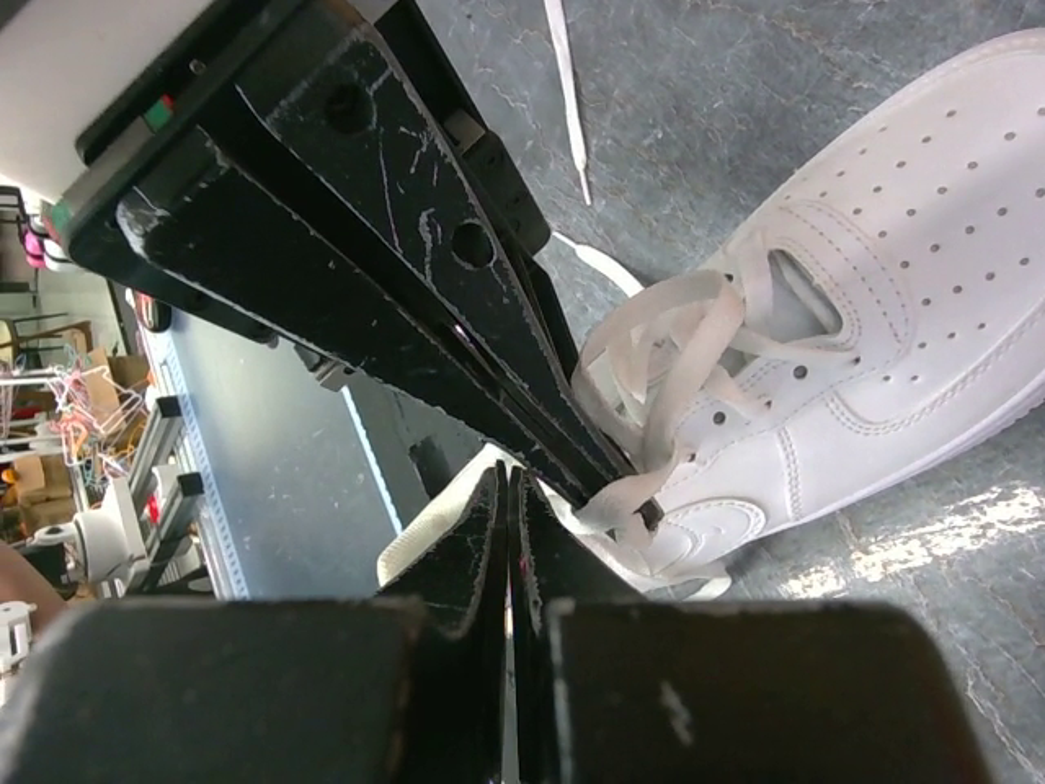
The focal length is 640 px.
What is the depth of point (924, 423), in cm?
18.0
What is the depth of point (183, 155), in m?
0.096
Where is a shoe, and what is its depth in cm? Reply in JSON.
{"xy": [858, 338], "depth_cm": 16.6}
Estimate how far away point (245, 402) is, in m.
0.652
